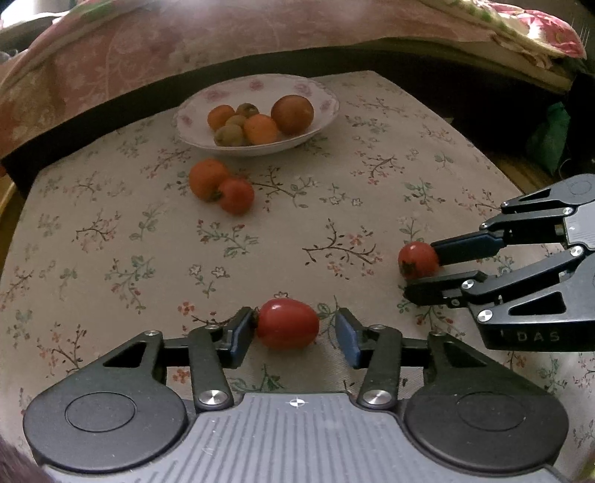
camera-to-pixel (375, 456) distance: 0.039 m
sensor-to-pixel (63, 276) distance: 0.178 m
real distance pixel (375, 126) to pixel (63, 276): 0.358 m
pixel (411, 382) observed depth: 0.143 m
pixel (330, 265)/pixel (375, 126) farther from lens: Pixel (375, 126)
closest between pixel (267, 442) and pixel (164, 120): Pixel (267, 442)
range pixel (164, 120) to pixel (375, 456): 0.397 m
